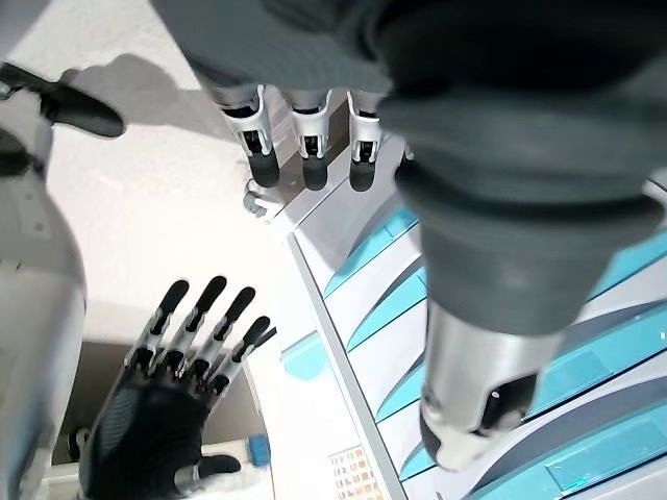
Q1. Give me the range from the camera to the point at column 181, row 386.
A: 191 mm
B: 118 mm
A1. A

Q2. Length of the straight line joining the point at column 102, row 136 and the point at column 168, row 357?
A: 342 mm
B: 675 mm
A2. B

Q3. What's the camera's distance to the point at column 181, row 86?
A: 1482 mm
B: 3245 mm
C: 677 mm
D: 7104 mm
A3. C

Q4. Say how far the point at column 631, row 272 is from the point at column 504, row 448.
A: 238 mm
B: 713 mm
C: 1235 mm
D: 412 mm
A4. A

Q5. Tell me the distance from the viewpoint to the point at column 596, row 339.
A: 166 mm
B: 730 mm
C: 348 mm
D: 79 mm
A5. C

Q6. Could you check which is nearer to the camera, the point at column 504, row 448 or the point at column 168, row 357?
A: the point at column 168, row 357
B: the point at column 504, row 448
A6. A

